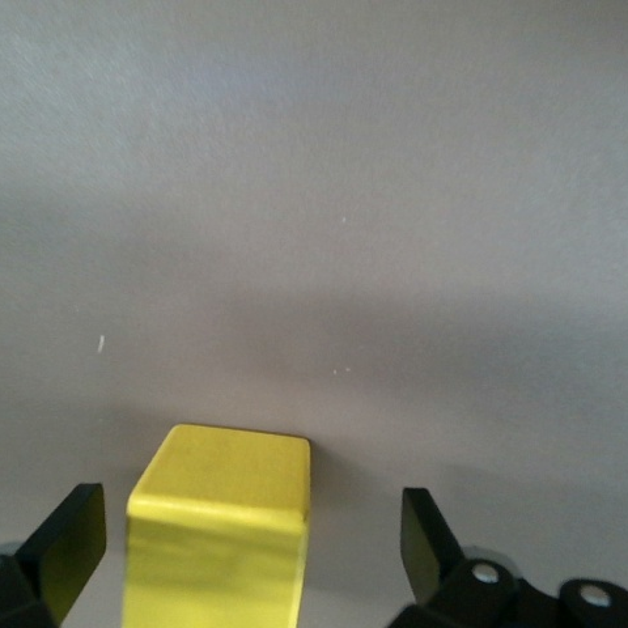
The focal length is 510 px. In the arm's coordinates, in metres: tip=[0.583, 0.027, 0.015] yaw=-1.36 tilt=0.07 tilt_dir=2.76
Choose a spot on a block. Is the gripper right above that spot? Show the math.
Block: pixel (220, 525)
Going straight down, the gripper lands at: (257, 500)
Offset right in the image ≈ -0.006 m
Offset up in the image ≈ 0.009 m, ignoring height (the point only appears below the landing spot because of the viewpoint)
Image right, in the arm's axes = (cos(yaw), sin(yaw)) = (cos(-1.36), sin(-1.36)) = (0.209, -0.978)
Image up, in the arm's axes = (-sin(yaw), cos(yaw)) = (0.978, 0.209)
Move = offset right × image right + offset up × image up = -0.006 × (0.209, -0.978) + 0.009 × (0.978, 0.209) = (0.008, 0.008) m
Goal = tip + move = (0.583, 0.027) + (0.008, 0.008) = (0.591, 0.035) m
Length of the move = √(0.008² + 0.008²) = 0.011 m
Lined up (within 0.02 m)? 0.011 < 0.02, so yes
